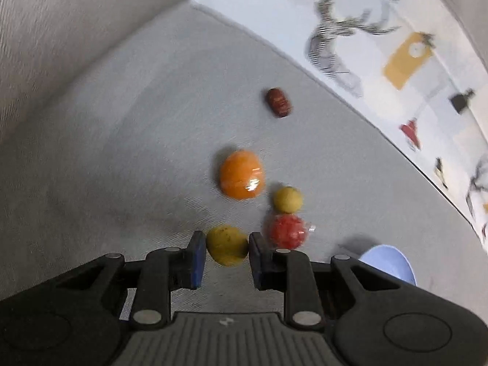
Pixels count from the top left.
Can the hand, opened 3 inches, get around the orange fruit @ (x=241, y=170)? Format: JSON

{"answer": true}

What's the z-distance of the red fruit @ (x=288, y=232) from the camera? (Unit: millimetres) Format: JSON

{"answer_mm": 224}

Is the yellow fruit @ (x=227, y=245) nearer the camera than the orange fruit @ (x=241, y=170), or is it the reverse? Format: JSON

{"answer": "yellow fruit"}

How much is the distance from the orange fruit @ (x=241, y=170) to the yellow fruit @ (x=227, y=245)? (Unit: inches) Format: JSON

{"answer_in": 3.4}

